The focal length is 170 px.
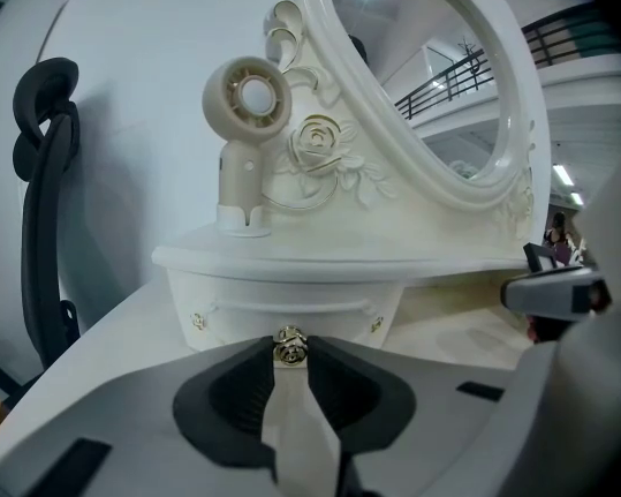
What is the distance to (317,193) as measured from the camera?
8.45 inches

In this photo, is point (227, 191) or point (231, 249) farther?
point (227, 191)

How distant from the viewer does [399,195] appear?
0.759 feet

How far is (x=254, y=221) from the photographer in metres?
0.151

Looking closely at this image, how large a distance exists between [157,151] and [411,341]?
1.401ft

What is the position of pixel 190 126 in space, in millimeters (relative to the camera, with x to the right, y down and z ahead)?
(-169, -181, 187)

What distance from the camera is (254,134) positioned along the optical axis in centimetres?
11.8

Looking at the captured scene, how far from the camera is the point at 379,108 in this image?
17.8 centimetres

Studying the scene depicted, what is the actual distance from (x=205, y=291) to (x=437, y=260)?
0.554 feet

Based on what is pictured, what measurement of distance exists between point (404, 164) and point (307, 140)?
5.24 inches

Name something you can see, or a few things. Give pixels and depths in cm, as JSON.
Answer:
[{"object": "cream hair dryer", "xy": [245, 102], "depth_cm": 10.3}, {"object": "drawer", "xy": [266, 308], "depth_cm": 11.2}, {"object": "little gold knob", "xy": [289, 351], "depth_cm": 10.8}]

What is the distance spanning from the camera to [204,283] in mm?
97

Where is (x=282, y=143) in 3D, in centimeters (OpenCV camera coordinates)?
(-2.9, -12.0, 18.0)

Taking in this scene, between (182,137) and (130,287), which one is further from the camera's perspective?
(130,287)

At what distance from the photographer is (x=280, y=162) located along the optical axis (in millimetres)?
190

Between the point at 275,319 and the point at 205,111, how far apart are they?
0.550 feet

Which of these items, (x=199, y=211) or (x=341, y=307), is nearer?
(x=341, y=307)

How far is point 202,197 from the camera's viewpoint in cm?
22.3
